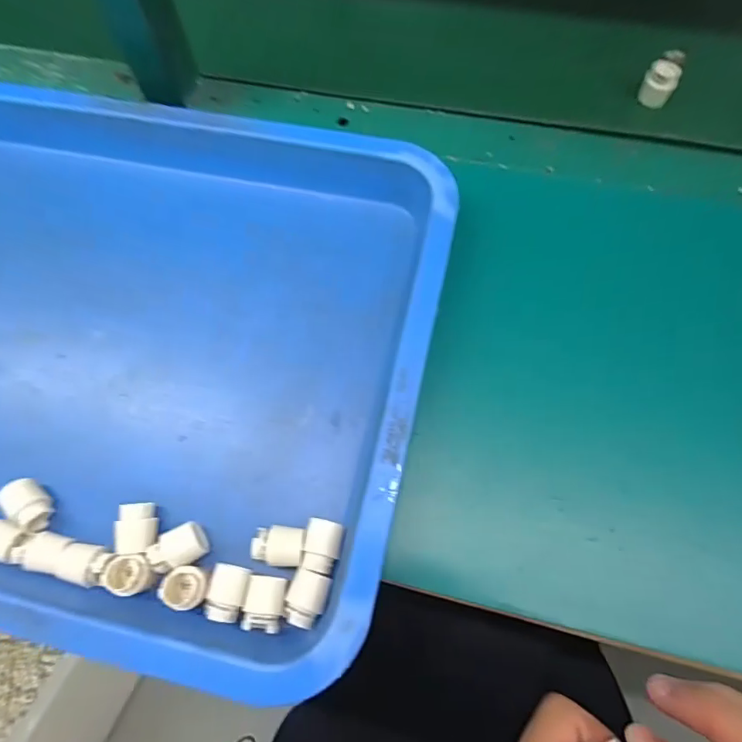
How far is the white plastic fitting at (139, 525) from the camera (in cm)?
27.7
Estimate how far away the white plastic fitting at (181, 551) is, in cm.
27.2
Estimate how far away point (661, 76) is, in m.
0.37
